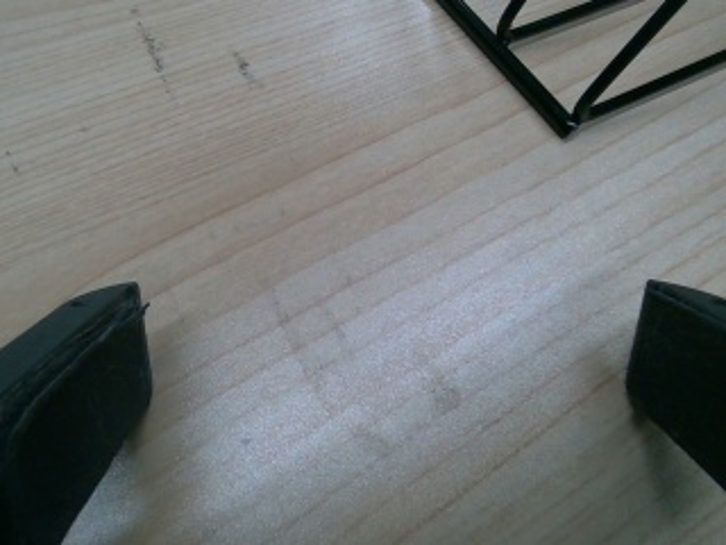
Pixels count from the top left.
1. How far off is point (579, 107) from whoever took this picture? A rough figure will do. Tell me briefly.
Somewhere near 125 millimetres.
2. How far off is point (613, 464) from whoever took this picture? A rough figure will do. Tell me briefly.
Somewhere near 93 millimetres.
3. How far off is point (718, 300) from whoever took this picture? A rough figure will do. Tell me briefly.
Somewhere near 76 millimetres.
